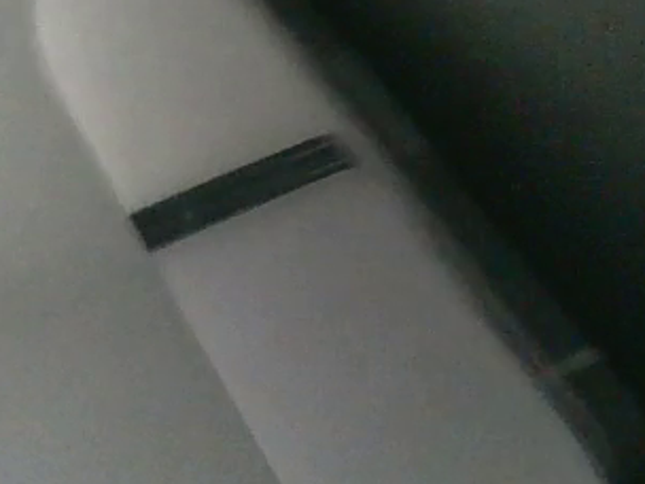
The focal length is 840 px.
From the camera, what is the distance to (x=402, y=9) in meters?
0.106

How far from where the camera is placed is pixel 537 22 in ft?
0.301

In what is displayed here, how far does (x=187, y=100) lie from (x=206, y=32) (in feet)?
0.042

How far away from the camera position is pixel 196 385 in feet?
0.544

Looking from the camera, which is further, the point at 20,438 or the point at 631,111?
the point at 20,438

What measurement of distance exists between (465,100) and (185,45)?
0.145ft

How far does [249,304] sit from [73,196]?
8.4cm

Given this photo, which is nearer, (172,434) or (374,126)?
(374,126)

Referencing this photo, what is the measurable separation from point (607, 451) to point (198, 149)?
7.2cm

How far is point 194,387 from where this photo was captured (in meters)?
0.167

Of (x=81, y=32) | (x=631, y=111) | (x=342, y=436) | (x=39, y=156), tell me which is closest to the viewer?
(x=631, y=111)

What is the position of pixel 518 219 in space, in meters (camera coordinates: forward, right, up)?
(0.100, 0.023, 0.003)

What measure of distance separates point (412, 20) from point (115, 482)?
0.495 ft

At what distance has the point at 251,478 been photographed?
15.7cm

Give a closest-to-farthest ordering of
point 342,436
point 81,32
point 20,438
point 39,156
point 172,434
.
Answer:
point 342,436 < point 81,32 < point 172,434 < point 39,156 < point 20,438

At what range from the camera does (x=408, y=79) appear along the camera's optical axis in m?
0.108

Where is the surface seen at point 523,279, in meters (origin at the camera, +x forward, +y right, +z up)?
(0.092, 0.021, -0.004)

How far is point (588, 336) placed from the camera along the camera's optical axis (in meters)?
0.097

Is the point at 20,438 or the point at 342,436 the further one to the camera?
the point at 20,438

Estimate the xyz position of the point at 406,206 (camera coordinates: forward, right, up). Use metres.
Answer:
(0.094, 0.009, 0.004)

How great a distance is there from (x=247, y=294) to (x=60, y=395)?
0.122 m

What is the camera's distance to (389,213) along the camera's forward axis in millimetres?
96

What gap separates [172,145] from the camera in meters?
0.132
